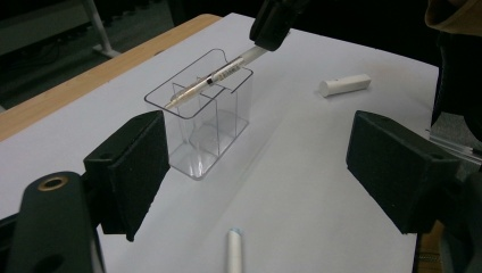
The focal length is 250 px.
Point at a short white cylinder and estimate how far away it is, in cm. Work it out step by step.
Location: (345, 84)
Opposite edges: (319, 90), (371, 80)
Span in pixels = √((371 - 319)² + (90 - 80)²) = 53 px
Real span ≈ 9.5 cm
Depth = focal length · real span / span in pixels = 250 · 9.5 / 53 = 44.8 cm
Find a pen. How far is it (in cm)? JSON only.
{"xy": [210, 81], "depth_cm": 24.3}
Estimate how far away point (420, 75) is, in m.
0.468
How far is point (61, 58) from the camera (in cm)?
177.3
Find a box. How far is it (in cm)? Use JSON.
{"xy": [213, 134], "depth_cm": 27.8}
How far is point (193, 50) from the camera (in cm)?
52.8
